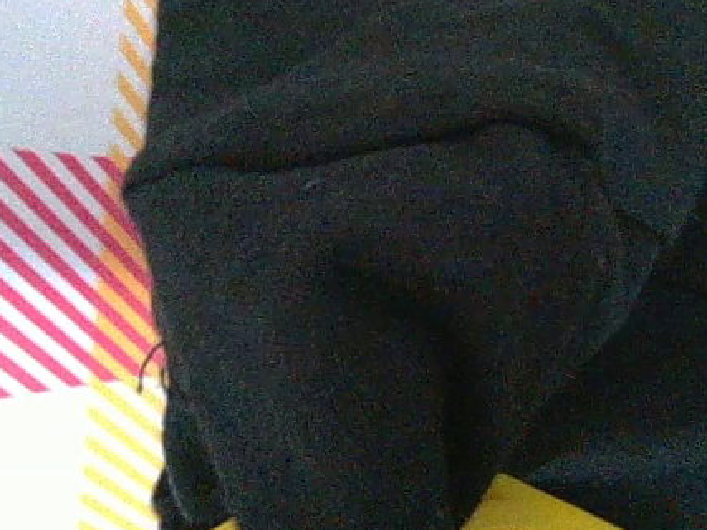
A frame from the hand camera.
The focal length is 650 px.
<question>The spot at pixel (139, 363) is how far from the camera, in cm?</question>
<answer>26.2 centimetres</answer>
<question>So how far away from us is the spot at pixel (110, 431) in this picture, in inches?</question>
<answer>10.3 inches</answer>
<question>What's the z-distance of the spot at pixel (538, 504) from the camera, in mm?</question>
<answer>75 millimetres</answer>
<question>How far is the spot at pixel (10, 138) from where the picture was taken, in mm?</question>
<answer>211 millimetres</answer>
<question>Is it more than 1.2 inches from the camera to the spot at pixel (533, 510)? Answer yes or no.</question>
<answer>yes</answer>
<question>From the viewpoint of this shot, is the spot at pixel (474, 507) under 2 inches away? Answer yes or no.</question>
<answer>no</answer>
